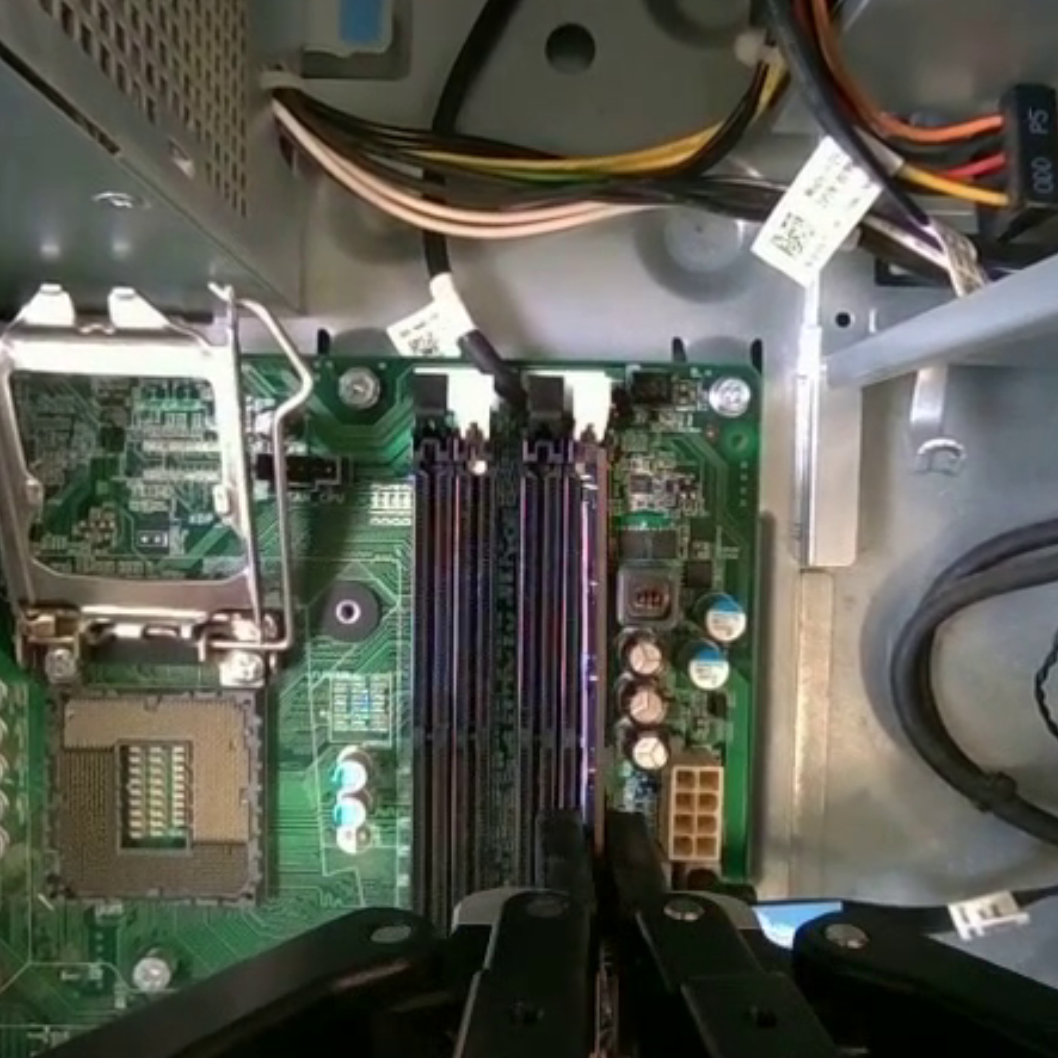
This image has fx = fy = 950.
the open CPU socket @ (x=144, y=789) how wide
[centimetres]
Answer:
Close to 4.0 centimetres.
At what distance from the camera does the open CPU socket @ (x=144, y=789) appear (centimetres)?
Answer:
Approximately 18.4 centimetres.
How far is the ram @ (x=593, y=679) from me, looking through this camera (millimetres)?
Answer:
Somewhere near 173 millimetres.
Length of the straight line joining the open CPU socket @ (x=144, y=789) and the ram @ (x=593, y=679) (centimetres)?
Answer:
They're about 9.1 centimetres apart.
